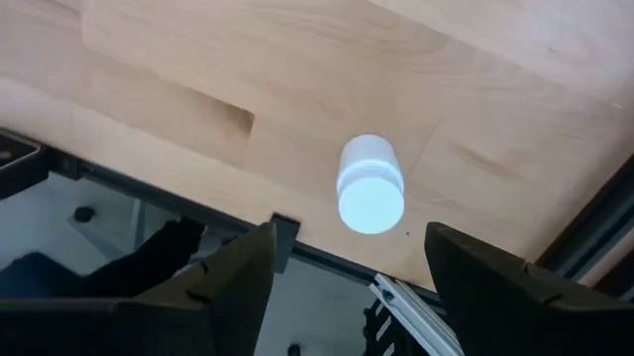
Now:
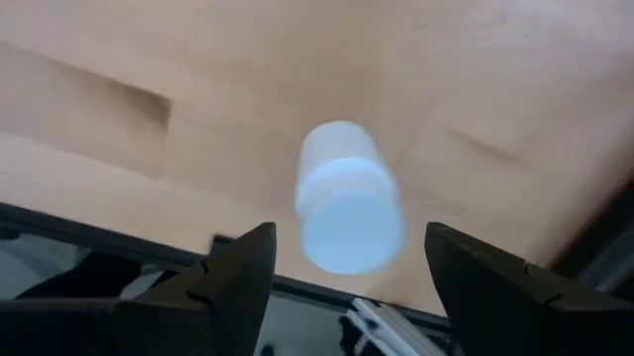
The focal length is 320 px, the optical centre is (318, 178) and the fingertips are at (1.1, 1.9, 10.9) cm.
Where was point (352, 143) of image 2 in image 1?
[377, 151]
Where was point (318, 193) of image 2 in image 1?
[349, 183]
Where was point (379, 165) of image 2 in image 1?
[395, 167]
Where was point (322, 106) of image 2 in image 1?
[357, 123]
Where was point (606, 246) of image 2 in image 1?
[585, 243]
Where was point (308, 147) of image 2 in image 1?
[346, 153]
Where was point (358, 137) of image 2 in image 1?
[382, 147]
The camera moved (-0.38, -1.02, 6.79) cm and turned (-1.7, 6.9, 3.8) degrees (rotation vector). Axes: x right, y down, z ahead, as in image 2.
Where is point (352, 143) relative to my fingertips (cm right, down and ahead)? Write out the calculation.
Match in image 1: (377, 151)
Lens distortion: small
With the camera's turn undone = (377, 151) rotated by (1.7, -6.9, -3.8) degrees = (336, 139)
Parallax in x = 336 - 352 = -16 px
Pixels from centre = 336 - 318 = 18 px
Depth = (focal length * move right - pixels from centre * move ahead) / parallax = (320 * (-0.38) - 18 * 6.79) / (-16) = (-121.6 - 122.22) / (-16) = -243.82 / (-16) = 15.2 cm
Right of the camera = (x - centre x) * depth / focal length = (352 - 318) * 15.2 / 320 = 1.6 cm
Down from the camera = (y - centre y) * depth / focal length = (143 - 178) * 15.2 / 320 = -1.7 cm
Offset = (right, down, depth) - fingertips = (1.6, -1.7, 15.2) - (1.1, 1.9, 10.9) = (0.5, -3.6, 4.3) cm
Between the fingers? no
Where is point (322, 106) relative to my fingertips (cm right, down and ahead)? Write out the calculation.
Match in image 1: (357, 123)
Lens distortion: small
With the camera's turn undone = (357, 123) rotated by (1.7, -6.9, -3.8) degrees = (314, 112)
Parallax in x = 314 - 322 = -8 px, too small to triangulate
Estimated depth ~ 16.5 cm
Right of the camera = (x - centre x) * depth / focal length = (322 - 318) * 16.5 / 320 = 0.2 cm
Down from the camera = (y - centre y) * depth / focal length = (106 - 178) * 16.5 / 320 = -3.7 cm
Offset = (right, down, depth) - fingertips = (0.2, -3.7, 16.5) - (1.1, 1.9, 10.9) = (-0.9, -5.6, 5.6) cm
Between the fingers? no
